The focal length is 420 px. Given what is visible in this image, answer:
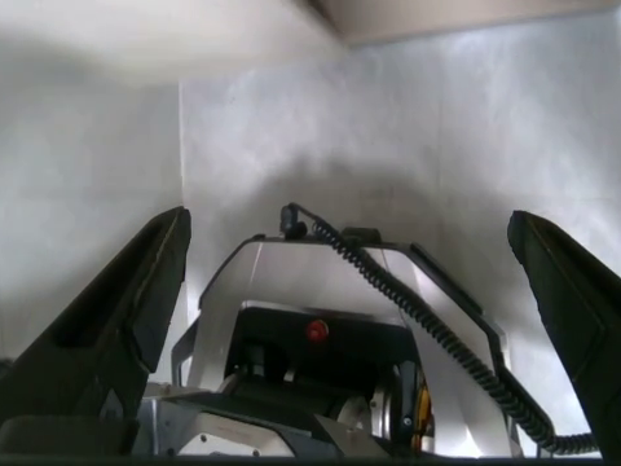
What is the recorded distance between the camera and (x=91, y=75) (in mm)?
711

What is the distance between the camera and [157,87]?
2.921ft

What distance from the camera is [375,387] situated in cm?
56.5

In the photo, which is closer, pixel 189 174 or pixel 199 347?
pixel 199 347

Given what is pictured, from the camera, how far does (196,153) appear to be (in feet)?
3.096

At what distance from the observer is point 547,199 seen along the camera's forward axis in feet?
2.143

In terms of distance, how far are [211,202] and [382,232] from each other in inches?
15.50

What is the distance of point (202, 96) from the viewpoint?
920mm

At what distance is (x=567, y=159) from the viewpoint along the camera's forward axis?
636mm

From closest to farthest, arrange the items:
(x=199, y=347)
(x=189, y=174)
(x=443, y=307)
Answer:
(x=443, y=307) → (x=199, y=347) → (x=189, y=174)

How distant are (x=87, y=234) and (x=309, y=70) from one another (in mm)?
517

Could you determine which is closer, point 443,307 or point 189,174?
point 443,307

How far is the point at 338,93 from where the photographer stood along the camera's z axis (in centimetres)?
79.0

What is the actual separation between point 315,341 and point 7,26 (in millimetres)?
538

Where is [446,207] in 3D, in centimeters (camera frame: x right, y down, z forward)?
(23.6, -4.3, 72.5)

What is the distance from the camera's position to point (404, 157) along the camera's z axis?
749mm

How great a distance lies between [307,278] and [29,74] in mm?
545

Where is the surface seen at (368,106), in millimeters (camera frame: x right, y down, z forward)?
(105, -230, 768)

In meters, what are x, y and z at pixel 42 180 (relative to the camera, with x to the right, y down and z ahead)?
(-0.444, -0.087, 0.707)

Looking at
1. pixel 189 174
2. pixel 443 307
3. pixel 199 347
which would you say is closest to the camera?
pixel 443 307

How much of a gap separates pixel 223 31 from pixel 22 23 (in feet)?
0.732

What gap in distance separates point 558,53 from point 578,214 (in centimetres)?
24.7

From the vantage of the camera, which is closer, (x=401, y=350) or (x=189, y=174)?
(x=401, y=350)
